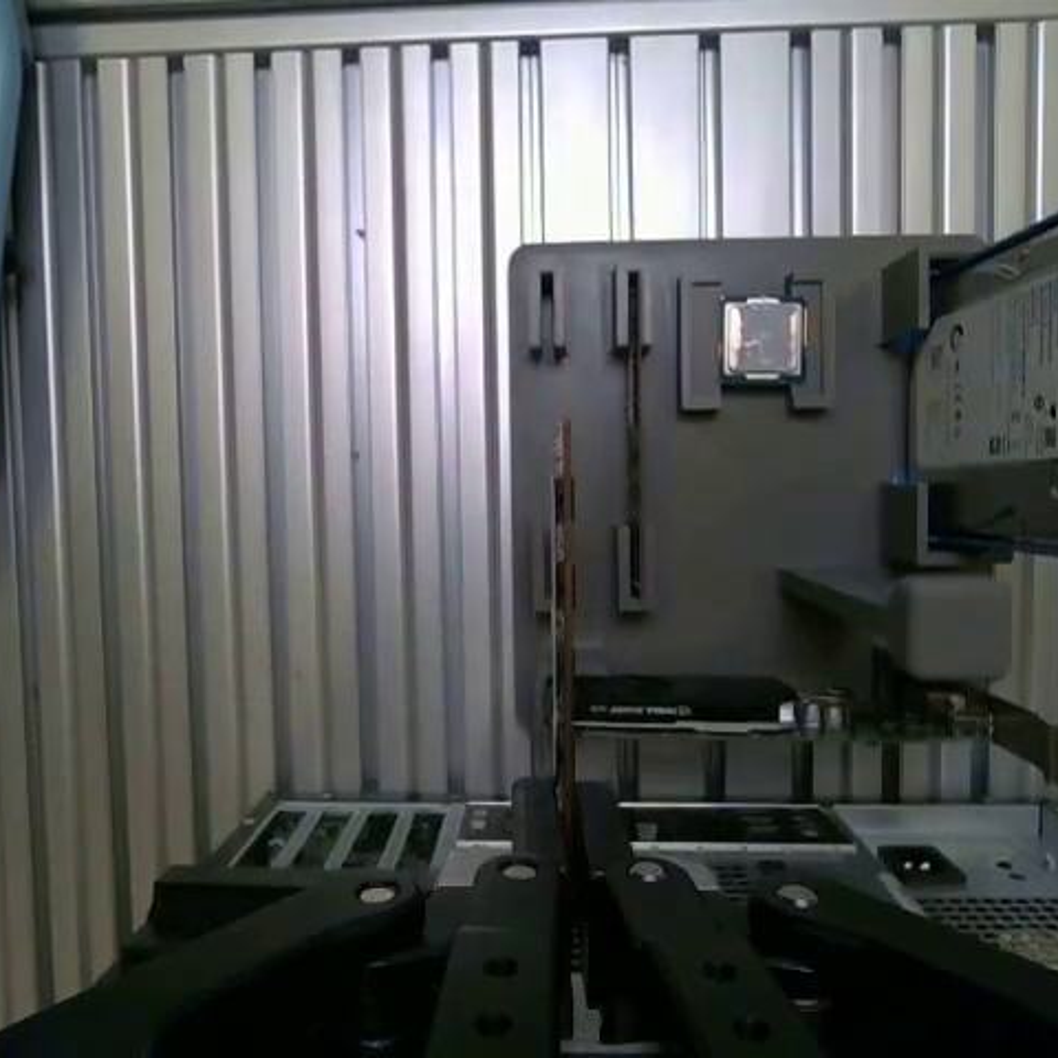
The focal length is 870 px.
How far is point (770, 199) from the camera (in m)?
0.377
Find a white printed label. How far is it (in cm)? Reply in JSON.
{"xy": [1001, 373], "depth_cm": 29.8}
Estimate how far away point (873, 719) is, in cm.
31.5
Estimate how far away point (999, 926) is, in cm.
30.6
